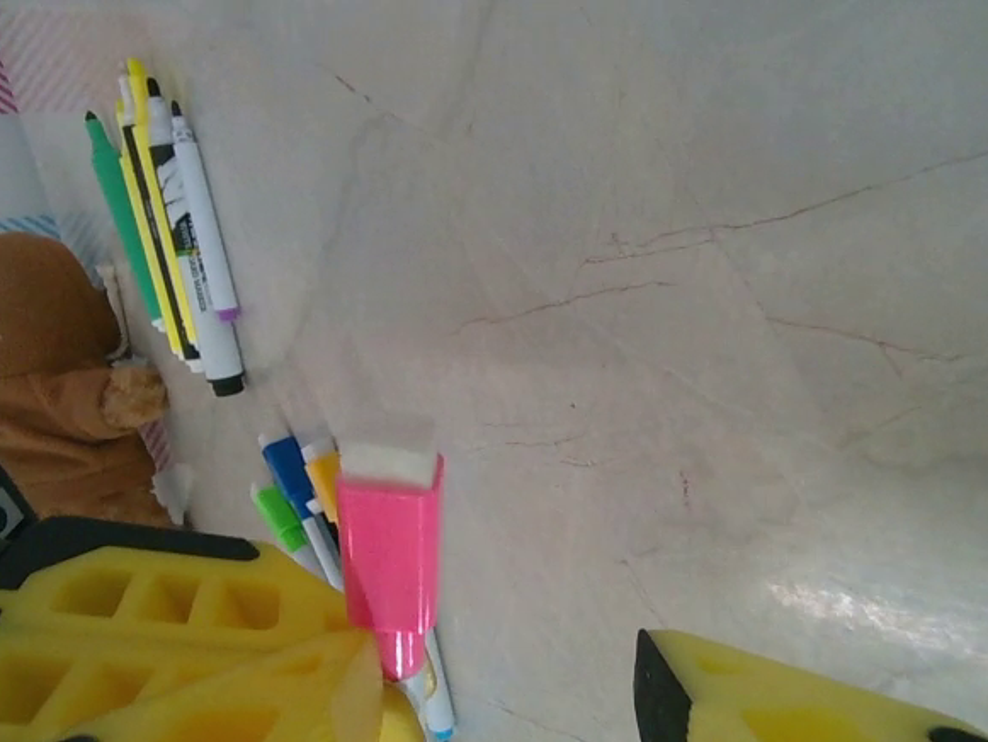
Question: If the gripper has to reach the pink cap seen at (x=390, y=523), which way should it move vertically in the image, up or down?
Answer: up

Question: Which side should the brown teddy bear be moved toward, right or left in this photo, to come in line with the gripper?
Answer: right

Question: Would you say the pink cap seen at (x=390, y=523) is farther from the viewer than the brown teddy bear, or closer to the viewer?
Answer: closer

